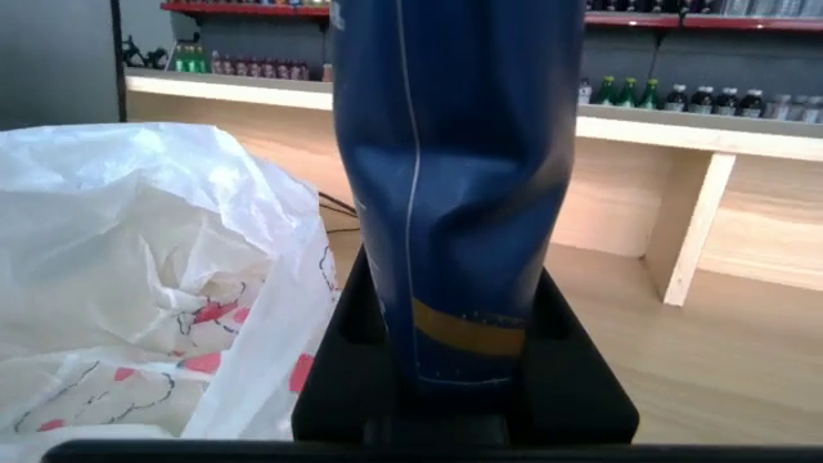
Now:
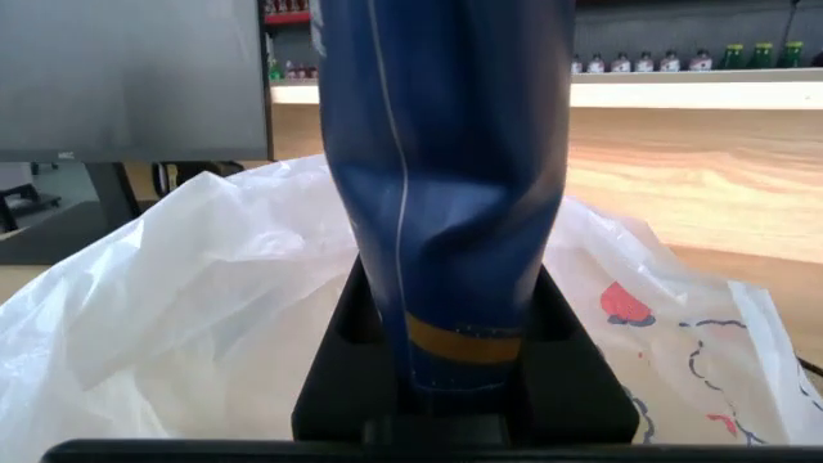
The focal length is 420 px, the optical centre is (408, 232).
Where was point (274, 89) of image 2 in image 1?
[126, 74]
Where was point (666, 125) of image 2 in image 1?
hidden
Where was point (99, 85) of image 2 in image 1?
out of view
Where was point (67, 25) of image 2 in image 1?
out of view
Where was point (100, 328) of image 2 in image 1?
out of view
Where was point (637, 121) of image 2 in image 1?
hidden
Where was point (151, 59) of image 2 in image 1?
[15, 36]
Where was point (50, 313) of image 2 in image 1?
out of view
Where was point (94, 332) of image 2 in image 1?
out of view
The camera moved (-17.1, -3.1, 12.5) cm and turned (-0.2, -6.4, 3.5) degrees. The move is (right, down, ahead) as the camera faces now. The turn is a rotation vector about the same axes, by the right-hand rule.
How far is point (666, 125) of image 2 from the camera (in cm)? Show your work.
Match in image 1: hidden, so can't triangulate
Depth: about 40.5 cm
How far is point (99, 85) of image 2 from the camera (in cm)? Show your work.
Match in image 1: out of view, so can't triangulate
Depth: about 48.6 cm
